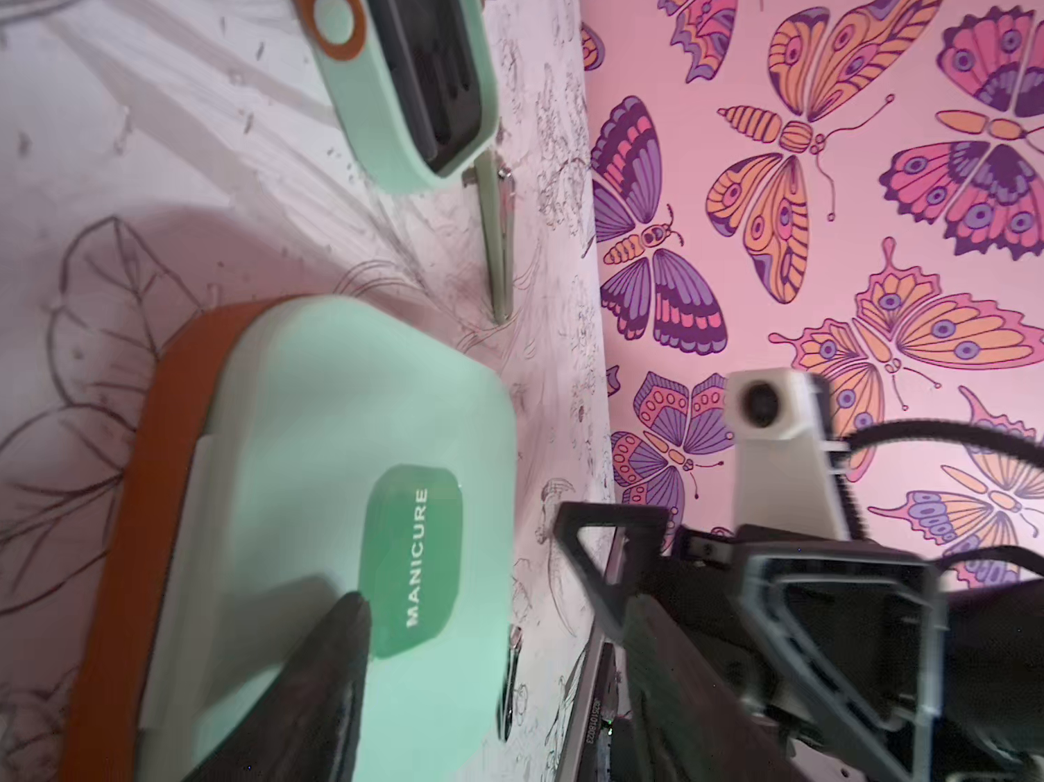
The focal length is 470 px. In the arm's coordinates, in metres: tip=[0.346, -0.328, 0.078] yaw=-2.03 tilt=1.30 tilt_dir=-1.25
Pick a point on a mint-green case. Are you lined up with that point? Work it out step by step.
Mint-green case: at (354, 413)
Where the gripper would land if it went straight down: (273, 600)
Offset right in the picture ≈ -0.014 m, ignoring height (the point only appears right of the landing spot because of the viewpoint)
Offset up in the picture ≈ 0.040 m
Picture right, in the arm's axes = (cos(yaw), sin(yaw)) = (cos(-2.03), sin(-2.03)) = (-0.443, -0.896)
Picture up, in the arm's axes = (-sin(yaw), cos(yaw)) = (0.896, -0.443)
Move = offset right · picture right + offset up · picture up = -0.014 · (-0.443, -0.896) + 0.040 · (0.896, -0.443) = (0.042, -0.005) m
Target = tip + move = (0.346, -0.328) + (0.042, -0.005) = (0.388, -0.333) m
Distance to move = √(0.042² + (-0.005)²) = 0.042 m
Lined up (within 0.02 m)? 0.042 ≥ 0.02, so no
